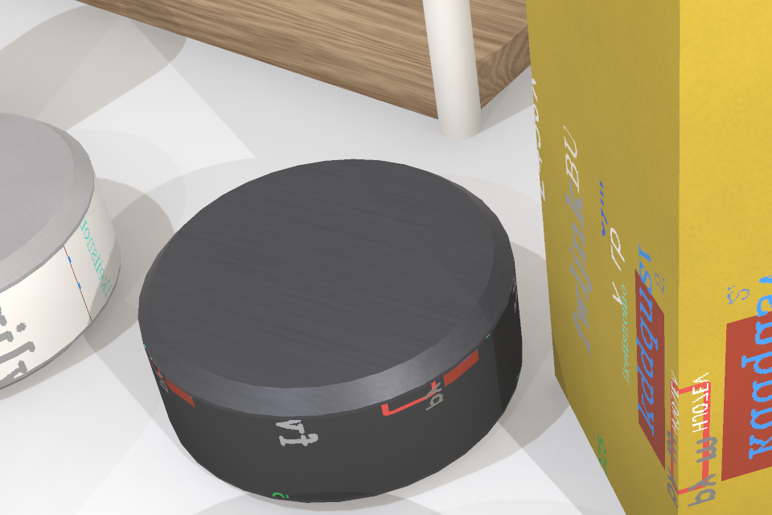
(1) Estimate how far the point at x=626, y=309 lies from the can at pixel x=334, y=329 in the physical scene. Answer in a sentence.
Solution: I get 70 millimetres.
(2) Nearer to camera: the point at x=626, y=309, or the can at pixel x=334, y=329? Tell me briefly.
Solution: Closer: the point at x=626, y=309
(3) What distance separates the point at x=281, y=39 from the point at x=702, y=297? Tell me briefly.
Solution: Looks like 242 millimetres.
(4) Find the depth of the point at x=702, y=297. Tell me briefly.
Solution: Somewhere near 213 millimetres.
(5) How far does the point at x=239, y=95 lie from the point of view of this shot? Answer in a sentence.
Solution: It's roughly 428 millimetres from the lens.
